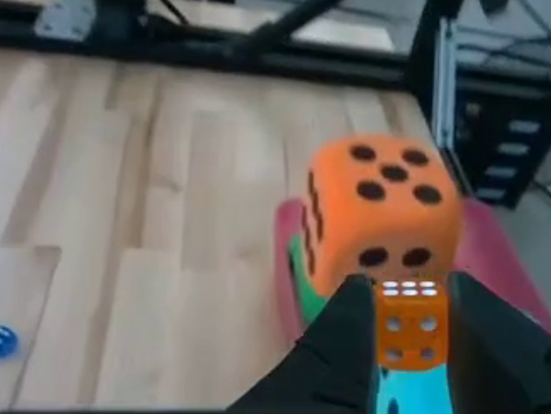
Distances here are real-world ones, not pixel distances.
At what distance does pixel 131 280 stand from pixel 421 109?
16.10 inches

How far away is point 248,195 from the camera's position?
0.517 meters

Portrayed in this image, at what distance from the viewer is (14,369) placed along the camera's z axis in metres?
0.373

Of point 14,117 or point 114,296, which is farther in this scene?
point 14,117

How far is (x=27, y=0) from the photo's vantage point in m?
0.691

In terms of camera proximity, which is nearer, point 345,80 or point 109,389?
point 109,389

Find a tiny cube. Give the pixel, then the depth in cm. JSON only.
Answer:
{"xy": [407, 324], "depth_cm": 9.3}

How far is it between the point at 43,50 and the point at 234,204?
0.303 metres

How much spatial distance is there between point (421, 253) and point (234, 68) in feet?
1.420

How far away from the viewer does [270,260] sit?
464mm

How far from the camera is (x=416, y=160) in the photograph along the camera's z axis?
31.8 cm

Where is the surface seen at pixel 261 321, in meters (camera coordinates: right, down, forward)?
(-0.009, 0.086, 0.419)

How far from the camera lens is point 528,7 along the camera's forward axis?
312.9 centimetres

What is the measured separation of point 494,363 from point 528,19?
11.216 feet

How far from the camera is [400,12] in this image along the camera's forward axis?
210.6cm

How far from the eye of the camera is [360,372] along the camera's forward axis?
0.066 m

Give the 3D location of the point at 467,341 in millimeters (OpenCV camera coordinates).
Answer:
(29, 20, 79)

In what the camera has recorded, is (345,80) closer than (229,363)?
No
